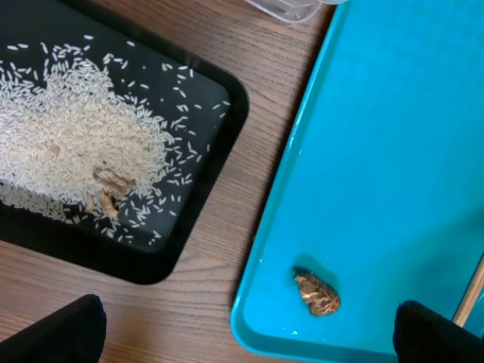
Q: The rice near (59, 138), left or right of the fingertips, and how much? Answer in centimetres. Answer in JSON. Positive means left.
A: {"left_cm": 15.2}
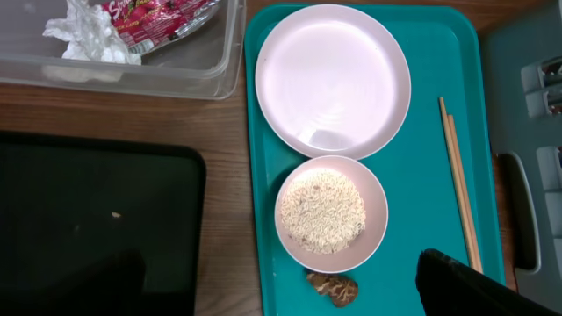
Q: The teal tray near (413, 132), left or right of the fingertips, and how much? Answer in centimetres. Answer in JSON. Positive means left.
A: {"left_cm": -16.9}
